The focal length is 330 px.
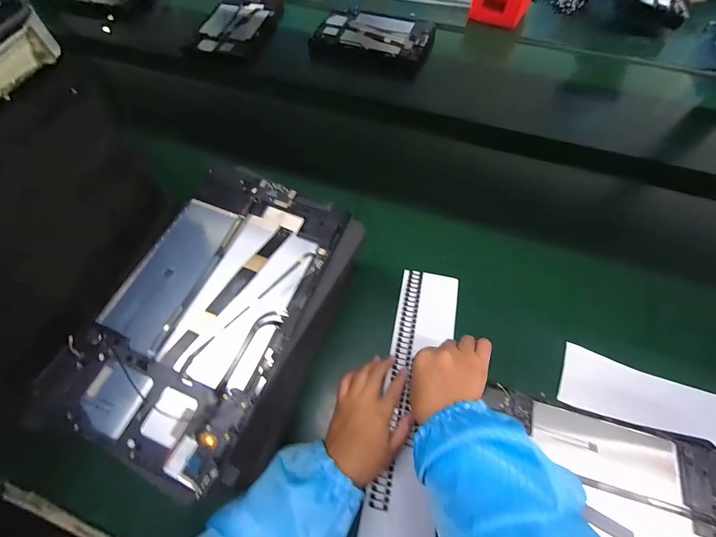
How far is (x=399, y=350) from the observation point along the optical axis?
15.96 inches

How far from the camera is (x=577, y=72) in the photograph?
3.520ft

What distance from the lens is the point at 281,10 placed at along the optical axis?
2.593ft

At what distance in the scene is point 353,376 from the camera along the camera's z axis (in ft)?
1.21

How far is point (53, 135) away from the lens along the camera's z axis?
0.21 m

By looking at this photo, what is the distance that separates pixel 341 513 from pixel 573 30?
1.08 m

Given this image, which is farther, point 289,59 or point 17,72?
point 289,59

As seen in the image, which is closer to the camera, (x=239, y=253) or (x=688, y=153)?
(x=239, y=253)

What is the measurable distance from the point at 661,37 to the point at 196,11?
1.21 m

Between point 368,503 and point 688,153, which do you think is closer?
point 368,503

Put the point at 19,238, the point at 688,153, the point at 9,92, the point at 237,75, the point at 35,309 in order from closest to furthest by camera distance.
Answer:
the point at 9,92, the point at 19,238, the point at 35,309, the point at 237,75, the point at 688,153

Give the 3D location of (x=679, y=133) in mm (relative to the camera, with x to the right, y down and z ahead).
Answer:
(797, -334, 807)

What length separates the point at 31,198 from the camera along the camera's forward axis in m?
0.21

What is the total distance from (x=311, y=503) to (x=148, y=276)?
0.776 feet

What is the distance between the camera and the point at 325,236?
0.29 metres

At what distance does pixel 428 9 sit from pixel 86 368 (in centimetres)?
96.0

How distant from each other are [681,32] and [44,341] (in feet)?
4.23

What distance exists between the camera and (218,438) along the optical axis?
223 mm

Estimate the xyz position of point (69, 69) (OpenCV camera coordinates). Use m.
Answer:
(-0.188, -0.130, 0.212)

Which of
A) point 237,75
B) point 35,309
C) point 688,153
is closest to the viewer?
point 35,309

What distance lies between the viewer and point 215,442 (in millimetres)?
222

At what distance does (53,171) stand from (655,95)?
4.614 feet

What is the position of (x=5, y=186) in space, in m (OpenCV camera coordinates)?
(-0.209, -0.048, 0.193)
